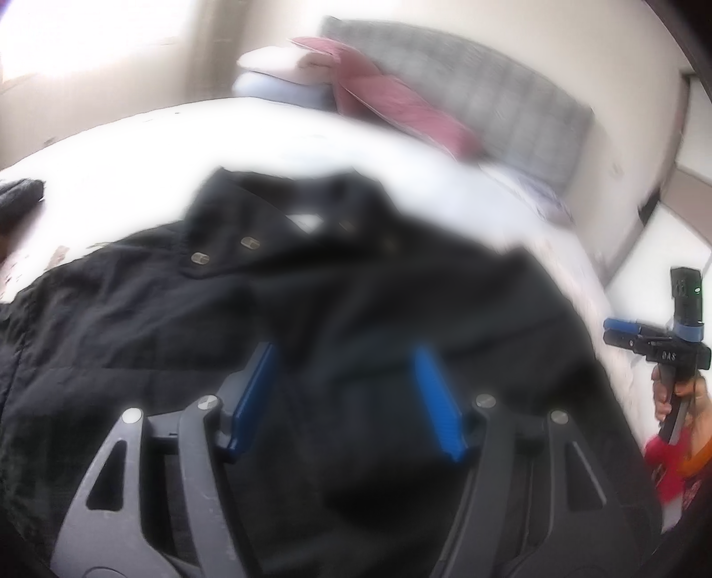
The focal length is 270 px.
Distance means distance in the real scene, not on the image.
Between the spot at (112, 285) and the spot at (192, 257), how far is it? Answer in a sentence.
Taking depth into account, the spot at (192, 257) and the spot at (112, 285) are 8.1 cm apart.
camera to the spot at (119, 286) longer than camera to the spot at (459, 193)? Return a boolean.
false
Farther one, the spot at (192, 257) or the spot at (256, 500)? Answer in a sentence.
Between the spot at (192, 257) and the spot at (256, 500), the one lying at greater depth is the spot at (192, 257).
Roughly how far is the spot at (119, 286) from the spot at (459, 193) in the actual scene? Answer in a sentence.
From the spot at (119, 286) to the spot at (459, 193) it is 72.2 cm.
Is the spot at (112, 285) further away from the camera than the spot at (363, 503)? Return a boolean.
true
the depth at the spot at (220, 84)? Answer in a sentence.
The spot at (220, 84) has a depth from the camera of 160.8 cm.
